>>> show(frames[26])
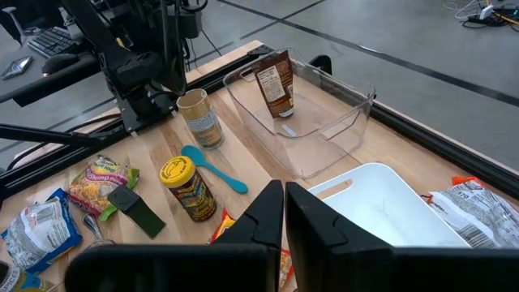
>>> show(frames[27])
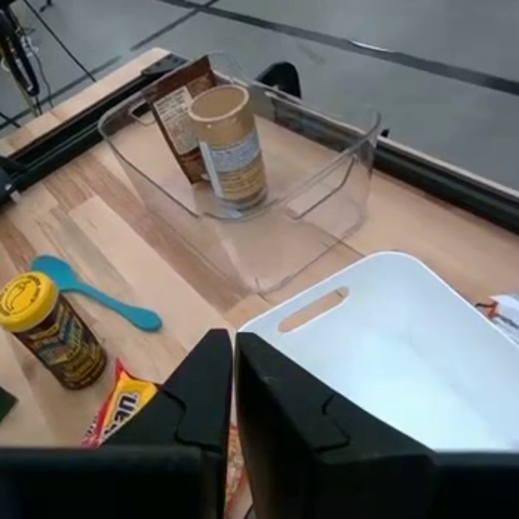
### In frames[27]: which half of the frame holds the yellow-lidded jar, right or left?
left

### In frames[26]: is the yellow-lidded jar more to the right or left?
left

